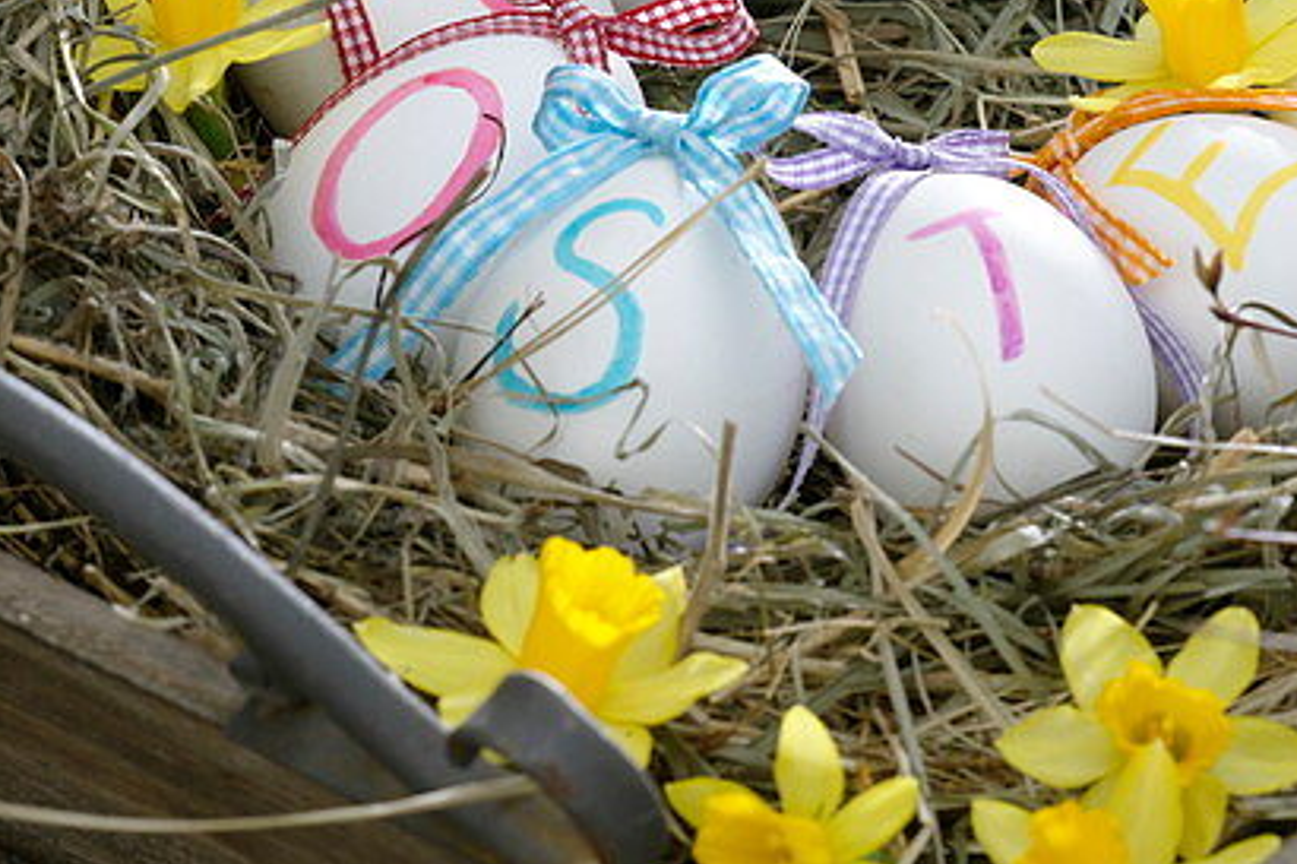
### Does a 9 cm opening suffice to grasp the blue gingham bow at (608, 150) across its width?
Yes

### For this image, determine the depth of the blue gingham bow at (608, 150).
Approx. 62.5 cm

